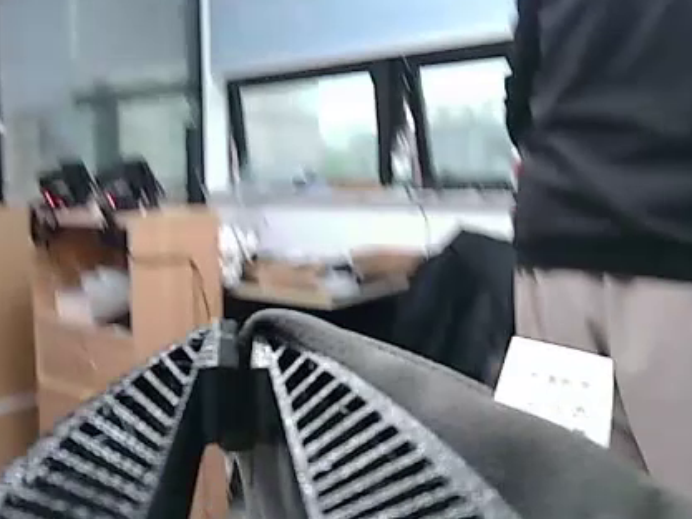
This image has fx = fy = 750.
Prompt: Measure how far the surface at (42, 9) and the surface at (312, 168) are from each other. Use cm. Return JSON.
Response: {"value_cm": 123.9}

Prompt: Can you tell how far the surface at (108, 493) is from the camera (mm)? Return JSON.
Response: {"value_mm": 86}

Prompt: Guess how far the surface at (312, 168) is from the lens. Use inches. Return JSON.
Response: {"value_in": 116.6}

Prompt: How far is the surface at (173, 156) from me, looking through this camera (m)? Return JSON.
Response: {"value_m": 3.230}

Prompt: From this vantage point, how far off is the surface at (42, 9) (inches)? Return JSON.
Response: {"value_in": 111.3}

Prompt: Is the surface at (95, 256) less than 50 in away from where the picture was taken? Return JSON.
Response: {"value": false}

